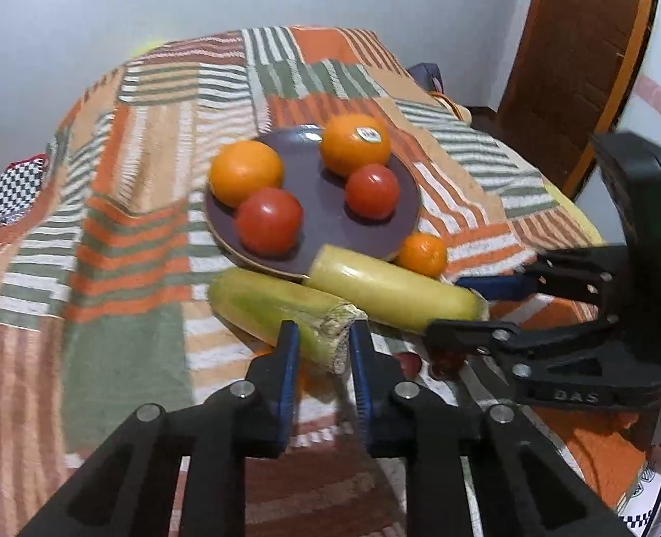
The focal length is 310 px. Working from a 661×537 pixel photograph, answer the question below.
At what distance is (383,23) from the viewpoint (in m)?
1.139

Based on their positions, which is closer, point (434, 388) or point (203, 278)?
point (434, 388)

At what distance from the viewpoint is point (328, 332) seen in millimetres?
135

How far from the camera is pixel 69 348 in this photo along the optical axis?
16.3 centimetres

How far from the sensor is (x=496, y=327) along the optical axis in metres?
0.142

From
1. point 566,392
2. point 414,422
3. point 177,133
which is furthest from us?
point 177,133

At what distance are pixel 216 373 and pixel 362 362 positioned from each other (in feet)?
0.393

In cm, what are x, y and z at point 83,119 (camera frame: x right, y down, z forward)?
(-38.5, -22.5, 32.8)

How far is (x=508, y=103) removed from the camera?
1.714 metres

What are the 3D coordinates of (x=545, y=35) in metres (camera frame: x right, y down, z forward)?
(1.368, -1.431, 1.180)

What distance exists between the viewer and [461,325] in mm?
157

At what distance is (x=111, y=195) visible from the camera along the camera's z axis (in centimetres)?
22.8

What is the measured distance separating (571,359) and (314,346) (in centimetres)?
11.5

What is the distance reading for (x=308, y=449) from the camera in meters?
0.150

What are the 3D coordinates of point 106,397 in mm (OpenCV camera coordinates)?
(-143, 85, 150)

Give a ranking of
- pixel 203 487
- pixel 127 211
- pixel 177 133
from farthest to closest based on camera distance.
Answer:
1. pixel 177 133
2. pixel 127 211
3. pixel 203 487

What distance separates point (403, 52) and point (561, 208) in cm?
144.6

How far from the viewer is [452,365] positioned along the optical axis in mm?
186

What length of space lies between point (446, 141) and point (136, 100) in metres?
0.429

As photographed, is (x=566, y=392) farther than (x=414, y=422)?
Yes

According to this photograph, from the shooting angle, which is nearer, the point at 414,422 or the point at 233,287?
the point at 414,422

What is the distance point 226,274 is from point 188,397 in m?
0.083

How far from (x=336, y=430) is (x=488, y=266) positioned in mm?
180
